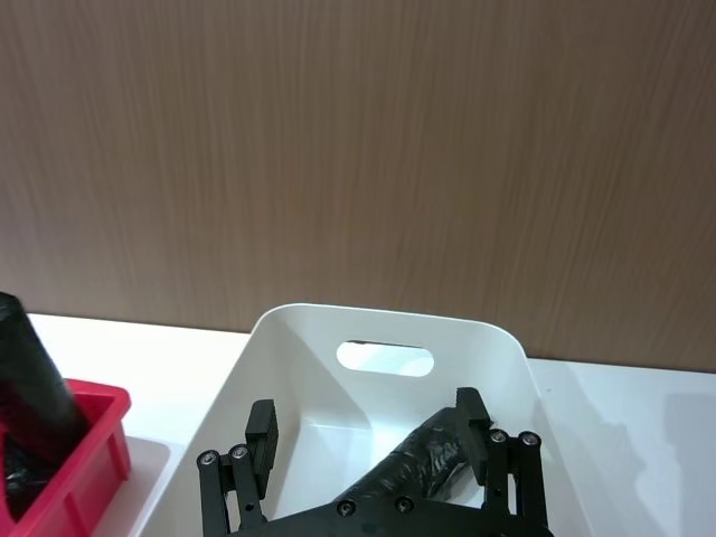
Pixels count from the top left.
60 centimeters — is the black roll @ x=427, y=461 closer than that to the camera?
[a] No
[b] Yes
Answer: b
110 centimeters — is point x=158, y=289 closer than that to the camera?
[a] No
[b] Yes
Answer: b
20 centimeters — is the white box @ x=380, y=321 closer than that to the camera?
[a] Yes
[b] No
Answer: b
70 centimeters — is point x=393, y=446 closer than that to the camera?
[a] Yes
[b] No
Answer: a
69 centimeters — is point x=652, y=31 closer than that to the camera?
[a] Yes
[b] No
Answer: a
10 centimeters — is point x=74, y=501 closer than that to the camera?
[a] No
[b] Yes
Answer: a
